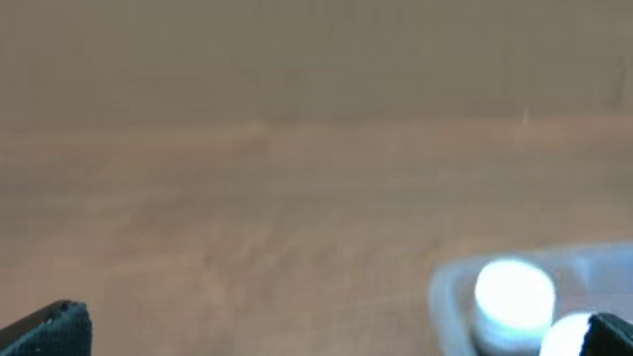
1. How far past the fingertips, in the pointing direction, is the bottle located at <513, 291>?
Roughly 3.2 inches.
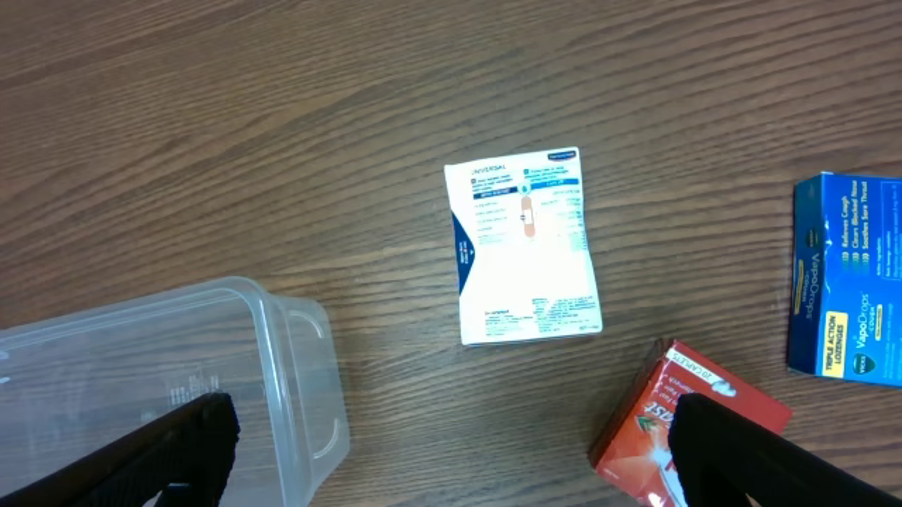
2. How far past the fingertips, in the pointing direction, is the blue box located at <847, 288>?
Roughly 5.6 inches.
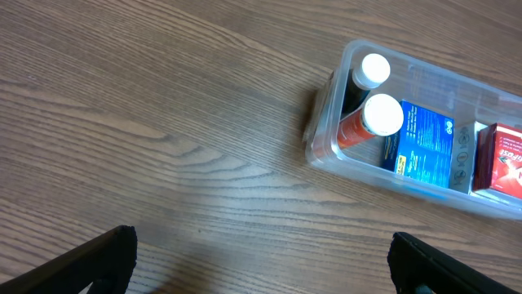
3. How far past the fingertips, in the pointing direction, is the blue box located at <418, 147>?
Roughly 9.0 inches.
